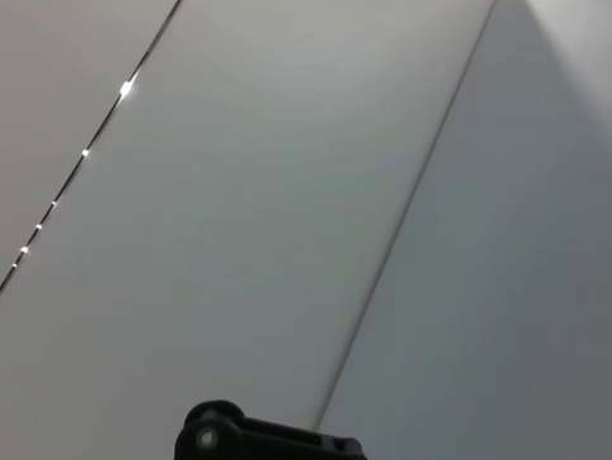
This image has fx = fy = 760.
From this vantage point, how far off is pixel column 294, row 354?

The distance between the lens and pixel column 294, row 354 is 0.84 meters.

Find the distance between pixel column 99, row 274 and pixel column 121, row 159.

distance from pixel column 99, row 274 to pixel column 121, row 159 is roughly 0.12 meters

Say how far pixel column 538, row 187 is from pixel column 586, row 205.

Pixel column 538, row 187 and pixel column 586, row 205 sit about 0.07 meters from each other.

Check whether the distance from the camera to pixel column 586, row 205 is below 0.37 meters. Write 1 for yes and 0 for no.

0

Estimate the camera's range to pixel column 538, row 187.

Looking through the camera, pixel column 538, row 187 is about 0.77 meters away.

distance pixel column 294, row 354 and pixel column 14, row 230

As the crow flies, pixel column 294, row 354 to pixel column 14, row 230 is 0.32 meters.

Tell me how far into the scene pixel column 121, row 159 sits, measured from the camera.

In this image, the depth of pixel column 121, row 159 is roughly 0.78 meters.

